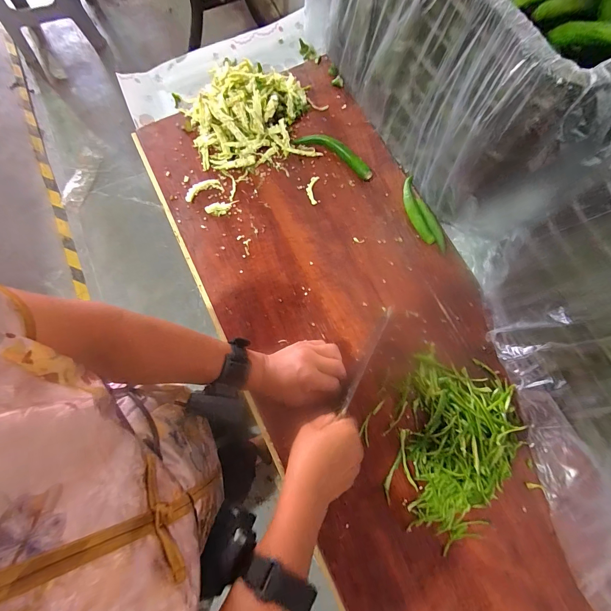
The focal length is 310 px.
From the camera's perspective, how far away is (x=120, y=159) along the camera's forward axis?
131.5 cm

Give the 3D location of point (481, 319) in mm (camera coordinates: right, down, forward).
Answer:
(268, 22, 472)

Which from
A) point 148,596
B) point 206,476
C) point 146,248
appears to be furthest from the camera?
point 146,248

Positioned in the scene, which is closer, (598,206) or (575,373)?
(598,206)

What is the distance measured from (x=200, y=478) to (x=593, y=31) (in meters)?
0.657

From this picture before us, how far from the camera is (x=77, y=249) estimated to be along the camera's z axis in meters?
1.245

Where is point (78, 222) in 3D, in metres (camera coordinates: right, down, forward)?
(-0.931, -0.341, 1.272)

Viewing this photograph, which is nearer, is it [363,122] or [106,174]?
[363,122]

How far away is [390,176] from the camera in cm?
53.5

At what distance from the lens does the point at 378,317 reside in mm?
484

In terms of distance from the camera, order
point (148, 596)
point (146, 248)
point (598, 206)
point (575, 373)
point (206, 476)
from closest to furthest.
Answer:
point (148, 596) → point (598, 206) → point (206, 476) → point (575, 373) → point (146, 248)

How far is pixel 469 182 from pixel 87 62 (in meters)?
1.715

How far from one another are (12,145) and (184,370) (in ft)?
5.652

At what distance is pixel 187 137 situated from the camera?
0.543 m

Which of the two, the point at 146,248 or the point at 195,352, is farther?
the point at 146,248

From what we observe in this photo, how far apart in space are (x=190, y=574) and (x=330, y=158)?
0.564m

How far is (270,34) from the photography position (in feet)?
1.963

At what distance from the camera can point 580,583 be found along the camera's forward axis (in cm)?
39.7

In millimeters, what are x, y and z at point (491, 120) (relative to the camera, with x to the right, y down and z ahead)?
(195, -193, 324)

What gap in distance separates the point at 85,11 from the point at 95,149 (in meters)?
0.628

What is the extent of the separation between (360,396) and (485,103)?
0.387m

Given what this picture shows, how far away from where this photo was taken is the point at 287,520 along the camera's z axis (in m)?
0.288

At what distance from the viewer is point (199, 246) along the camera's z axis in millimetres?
508
